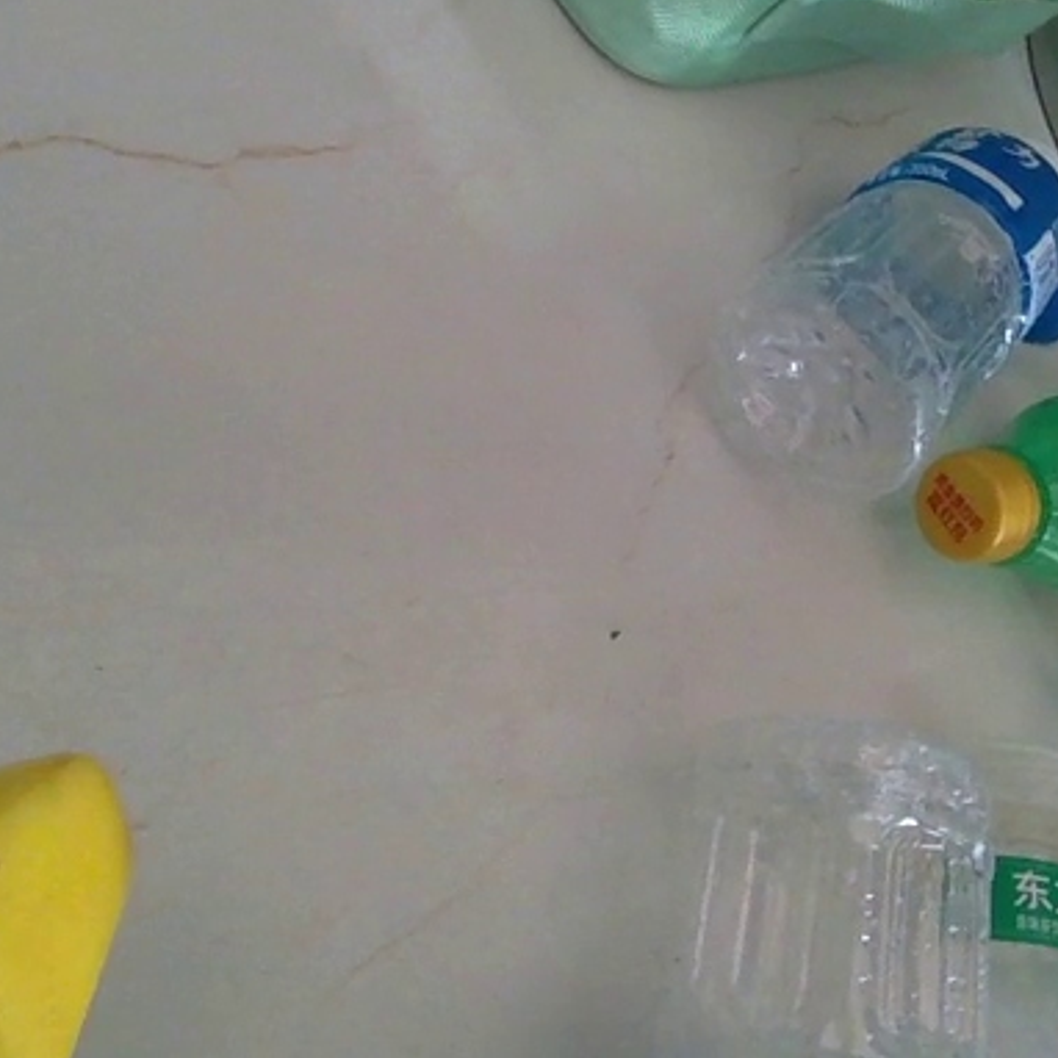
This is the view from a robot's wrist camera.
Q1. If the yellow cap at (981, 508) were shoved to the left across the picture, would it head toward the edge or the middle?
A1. the middle

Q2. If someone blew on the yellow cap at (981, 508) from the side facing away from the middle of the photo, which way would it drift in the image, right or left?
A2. left

